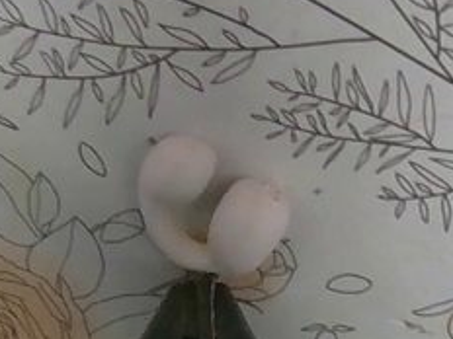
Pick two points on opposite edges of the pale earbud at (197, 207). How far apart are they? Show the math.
True size ≈ 2.8 cm
Edge pixels: (140, 172), (270, 252)
Size in pixels = √((270 − 140)² + (252 − 172)²) = 153 px
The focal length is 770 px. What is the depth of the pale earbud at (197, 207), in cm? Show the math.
Depth = focal length × true size / size in pixels = 770 × 2.8 / 153 = 14.1 cm
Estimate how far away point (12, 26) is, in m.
0.14
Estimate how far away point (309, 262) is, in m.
0.15
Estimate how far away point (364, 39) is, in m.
0.13
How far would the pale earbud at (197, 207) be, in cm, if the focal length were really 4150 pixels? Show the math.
Depth = focal length × true size / size in pixels = 4150 × 2.8 / 153 = 75.9 cm
